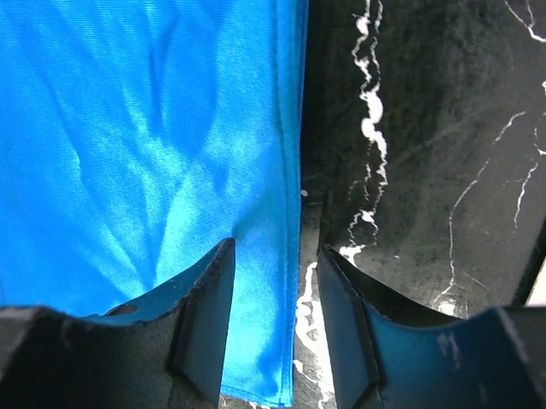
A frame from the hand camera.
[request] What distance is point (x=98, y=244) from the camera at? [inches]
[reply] around 6.7in
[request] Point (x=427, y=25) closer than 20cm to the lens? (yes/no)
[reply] yes
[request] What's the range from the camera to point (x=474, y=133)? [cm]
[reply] around 11.8cm
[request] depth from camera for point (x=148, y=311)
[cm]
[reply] around 7.6cm
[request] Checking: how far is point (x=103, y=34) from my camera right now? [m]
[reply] around 0.121m
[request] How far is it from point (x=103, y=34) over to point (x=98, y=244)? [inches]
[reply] around 3.9in
